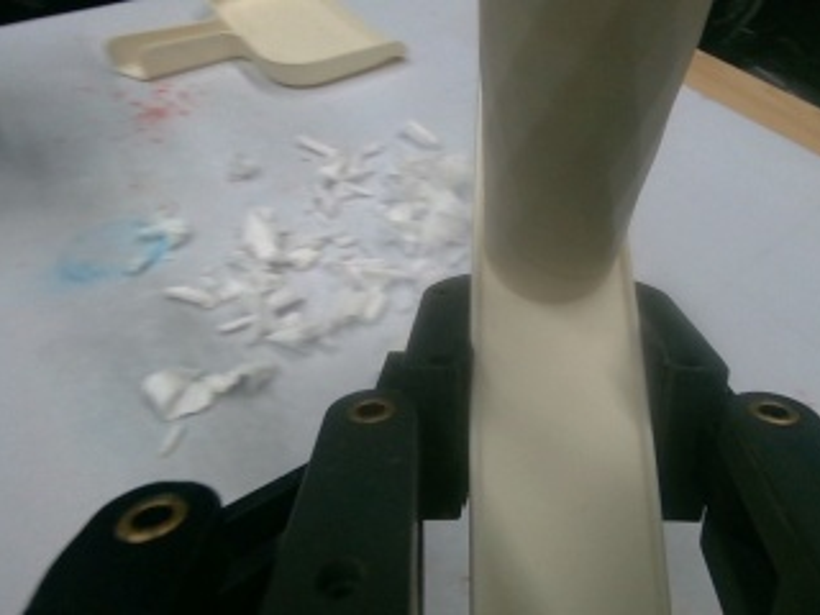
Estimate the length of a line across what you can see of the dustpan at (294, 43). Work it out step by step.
Actual size ≈ 19.9 cm
Endpoints: (108, 43), (398, 43)
Size in the image = 398 − 108 = 290 px
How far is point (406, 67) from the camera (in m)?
0.421
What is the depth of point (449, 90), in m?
0.404
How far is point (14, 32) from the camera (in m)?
0.423
